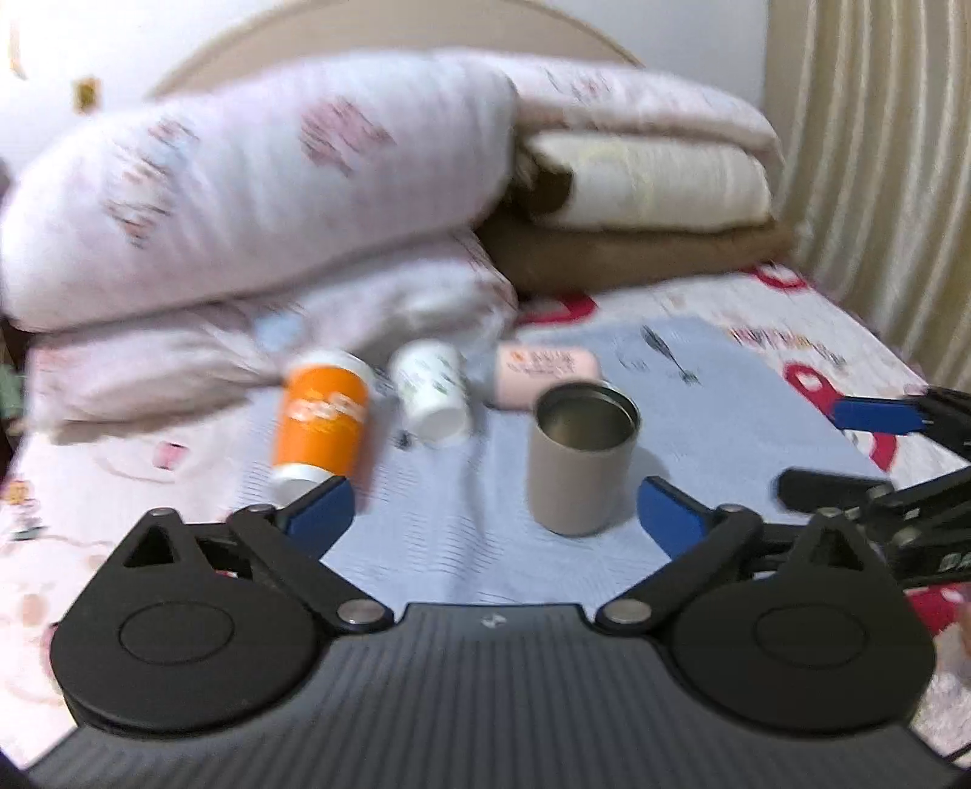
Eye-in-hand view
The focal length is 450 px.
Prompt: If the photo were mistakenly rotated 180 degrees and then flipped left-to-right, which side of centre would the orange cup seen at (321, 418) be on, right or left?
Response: left

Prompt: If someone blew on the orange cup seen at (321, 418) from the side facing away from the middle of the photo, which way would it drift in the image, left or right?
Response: right

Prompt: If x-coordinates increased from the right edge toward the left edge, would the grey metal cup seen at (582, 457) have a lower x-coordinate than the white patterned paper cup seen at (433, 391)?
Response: yes

